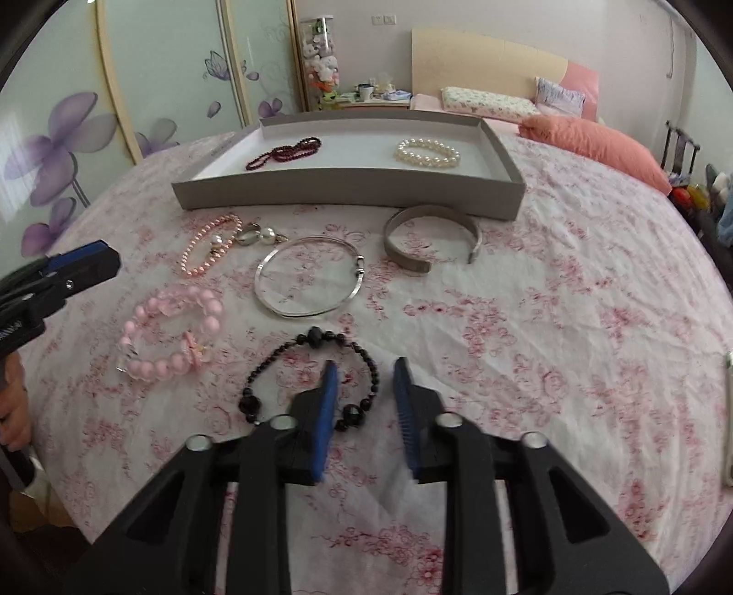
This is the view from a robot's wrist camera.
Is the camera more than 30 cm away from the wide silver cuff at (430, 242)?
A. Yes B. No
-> B
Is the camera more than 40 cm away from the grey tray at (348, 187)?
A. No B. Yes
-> A
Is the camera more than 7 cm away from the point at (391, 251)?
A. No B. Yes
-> B
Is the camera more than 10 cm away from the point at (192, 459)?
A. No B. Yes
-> A
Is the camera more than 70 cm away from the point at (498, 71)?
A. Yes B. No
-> A
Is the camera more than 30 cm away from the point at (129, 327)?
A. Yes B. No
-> B
